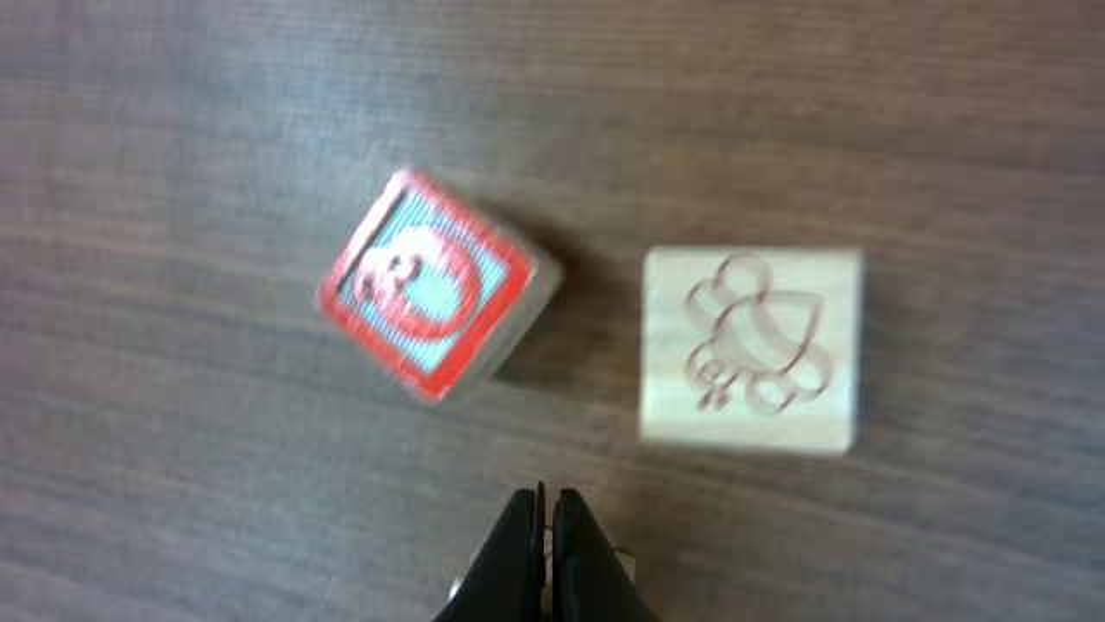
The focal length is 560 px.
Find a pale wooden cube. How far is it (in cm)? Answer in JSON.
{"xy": [753, 313], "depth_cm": 8.2}
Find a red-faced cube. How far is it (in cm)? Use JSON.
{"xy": [439, 284], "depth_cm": 9.2}
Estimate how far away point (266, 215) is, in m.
0.133
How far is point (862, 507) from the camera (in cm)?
10.8
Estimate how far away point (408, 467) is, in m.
0.128
